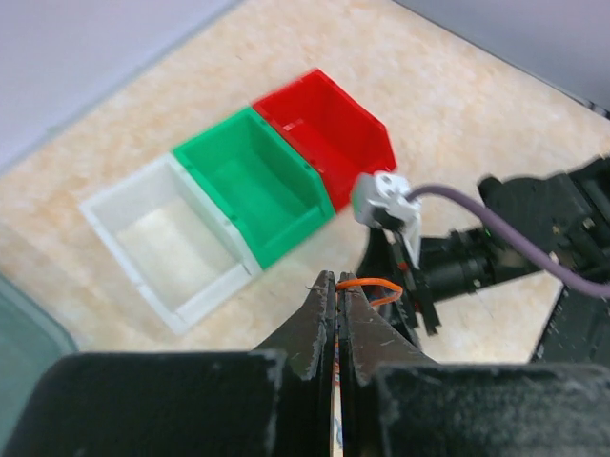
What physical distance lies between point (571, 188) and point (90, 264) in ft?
1.730

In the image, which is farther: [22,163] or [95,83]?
[95,83]

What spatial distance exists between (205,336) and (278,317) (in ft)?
0.291

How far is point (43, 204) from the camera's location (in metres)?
0.566

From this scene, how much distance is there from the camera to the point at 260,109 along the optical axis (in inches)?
21.64

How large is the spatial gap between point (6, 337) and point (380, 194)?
0.458 metres

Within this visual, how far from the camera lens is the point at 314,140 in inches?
24.82

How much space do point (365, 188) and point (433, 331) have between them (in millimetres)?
149

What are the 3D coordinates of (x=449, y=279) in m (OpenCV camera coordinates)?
(0.124, 0.044, 0.344)

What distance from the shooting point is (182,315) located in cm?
46.8

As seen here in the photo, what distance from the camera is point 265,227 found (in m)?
0.561

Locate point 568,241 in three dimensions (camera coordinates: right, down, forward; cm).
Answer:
(19.4, 0.9, 28.7)

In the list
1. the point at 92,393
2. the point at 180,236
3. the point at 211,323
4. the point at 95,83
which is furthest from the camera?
the point at 95,83

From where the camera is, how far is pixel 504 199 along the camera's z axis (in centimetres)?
28.1

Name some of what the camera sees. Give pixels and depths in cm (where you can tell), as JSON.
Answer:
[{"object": "red-orange wire", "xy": [371, 282]}, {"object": "white bin", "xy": [165, 239], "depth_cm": 54.9}]

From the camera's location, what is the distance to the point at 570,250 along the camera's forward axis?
0.298 meters

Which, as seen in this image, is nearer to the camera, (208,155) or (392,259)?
(392,259)

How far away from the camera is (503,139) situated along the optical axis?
64.9cm
